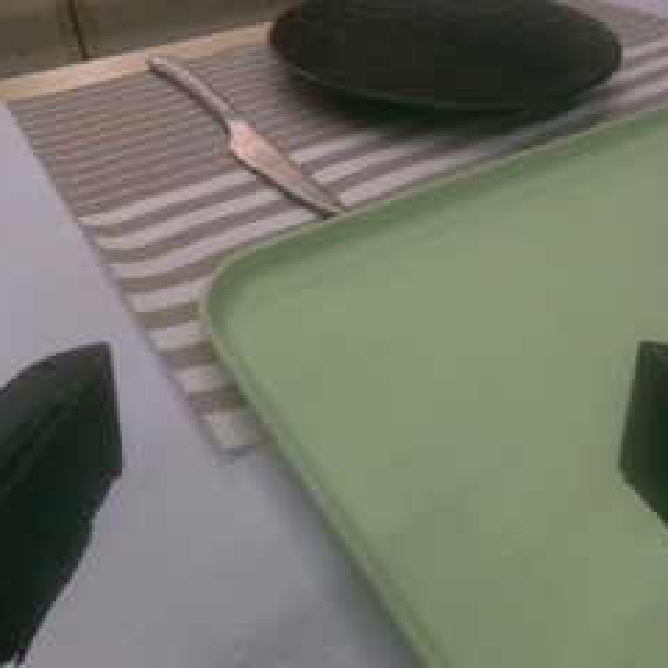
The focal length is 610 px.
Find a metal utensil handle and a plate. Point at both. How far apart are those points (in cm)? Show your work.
Metal utensil handle: at (165, 65), depth: about 38.5 cm
Plate: at (441, 54), depth: about 37.7 cm
Difference in the image plane: about 17.5 cm
Depth difference = 38.5 - 37.7 = 0.8 cm
Distance = sqrt(difference in the image plane^2 + depth difference^2) = sqrt(17.5^2 + 0.8^2) = 17.5 cm
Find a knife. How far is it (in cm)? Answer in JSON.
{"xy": [251, 148], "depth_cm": 30.8}
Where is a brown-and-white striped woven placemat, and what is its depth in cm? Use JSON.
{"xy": [173, 207], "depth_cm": 27.6}
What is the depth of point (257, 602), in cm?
15.1
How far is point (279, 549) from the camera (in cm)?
16.0
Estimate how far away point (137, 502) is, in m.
0.170
